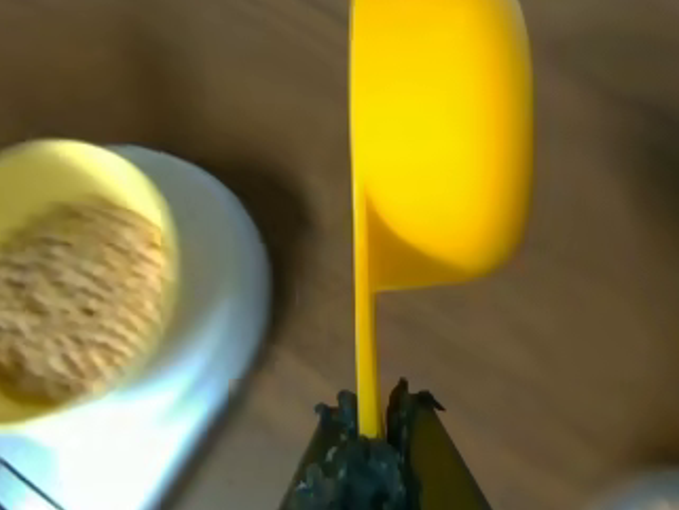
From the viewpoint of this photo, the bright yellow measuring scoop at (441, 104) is 3.9 inches away.
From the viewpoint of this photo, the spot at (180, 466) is 12.2 inches away.
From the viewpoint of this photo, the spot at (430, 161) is 3.9 inches away.
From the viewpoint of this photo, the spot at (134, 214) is 12.2 inches away.
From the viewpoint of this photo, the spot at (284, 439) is 12.6 inches away.
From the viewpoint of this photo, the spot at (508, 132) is 4.0 inches away.
